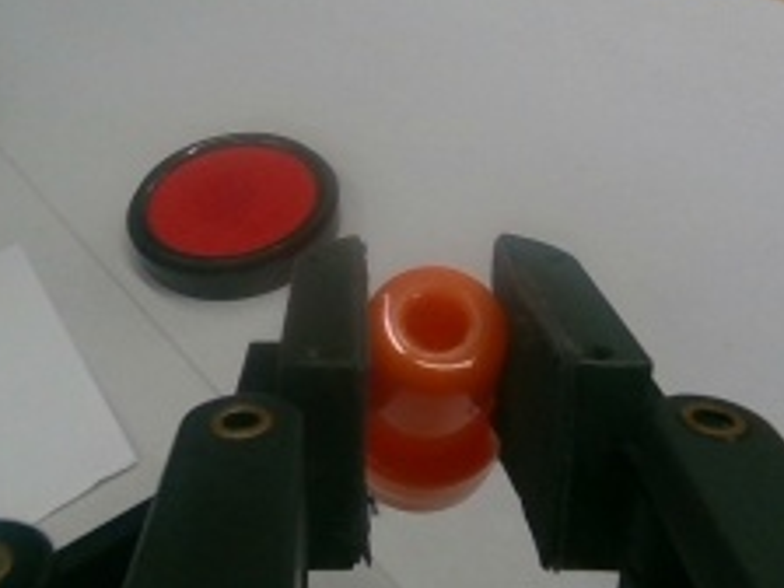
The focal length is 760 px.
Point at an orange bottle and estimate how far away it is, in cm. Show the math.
Pixel: (439, 327)
Edges: (437, 267), (437, 509)
Span in pixels = 509 - 267 = 242 px
Actual span ≈ 3.1 cm
Distance from the camera = focal length × actual span / span in pixels = 760 × 3.1 / 242 = 9.7 cm
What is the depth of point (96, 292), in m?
0.241
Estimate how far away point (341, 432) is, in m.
0.075
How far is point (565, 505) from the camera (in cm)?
7.7
